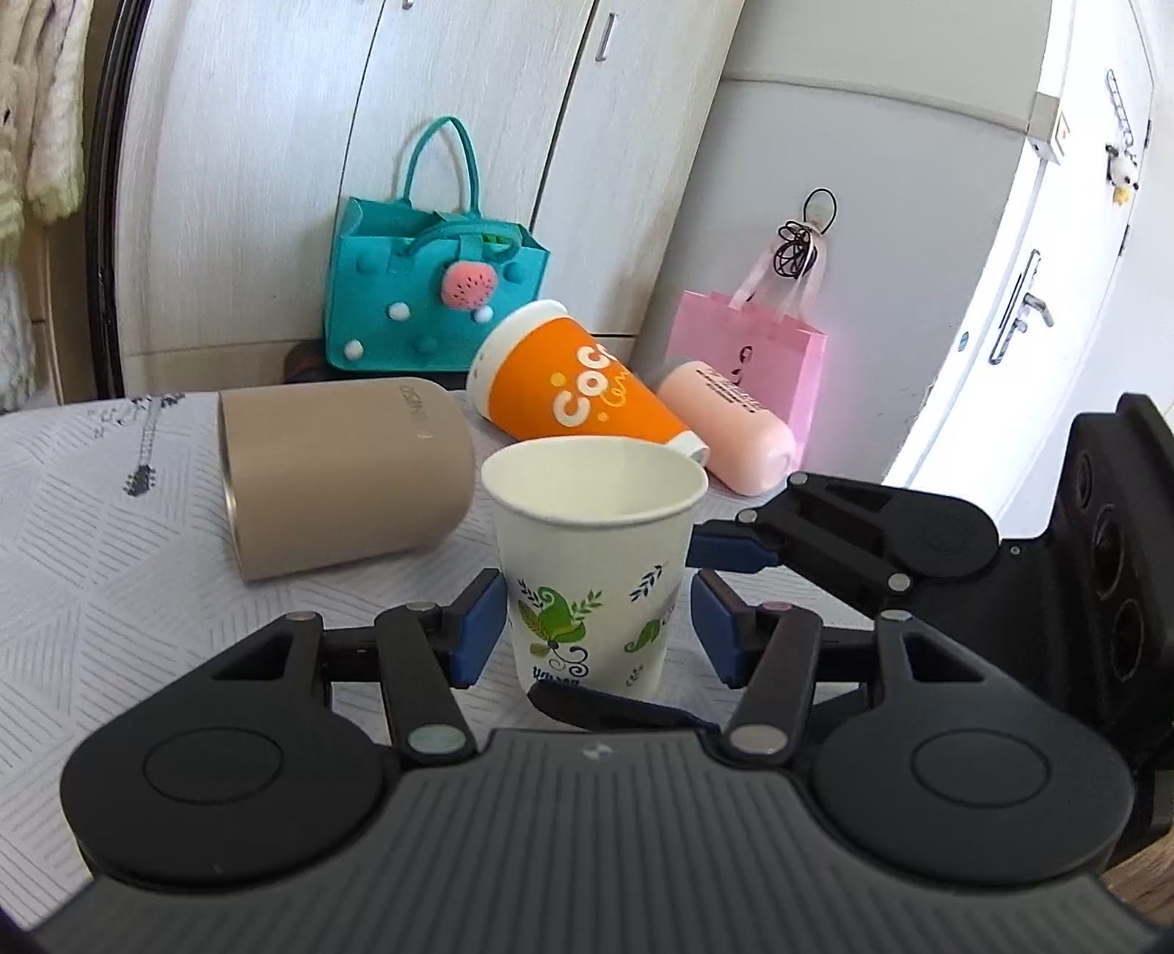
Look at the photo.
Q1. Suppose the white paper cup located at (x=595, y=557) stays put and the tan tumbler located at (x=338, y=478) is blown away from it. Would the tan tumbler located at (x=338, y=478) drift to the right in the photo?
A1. no

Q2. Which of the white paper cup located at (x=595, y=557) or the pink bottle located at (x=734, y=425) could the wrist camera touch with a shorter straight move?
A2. the white paper cup

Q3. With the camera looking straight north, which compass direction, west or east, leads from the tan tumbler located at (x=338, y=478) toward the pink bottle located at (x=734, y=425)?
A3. east

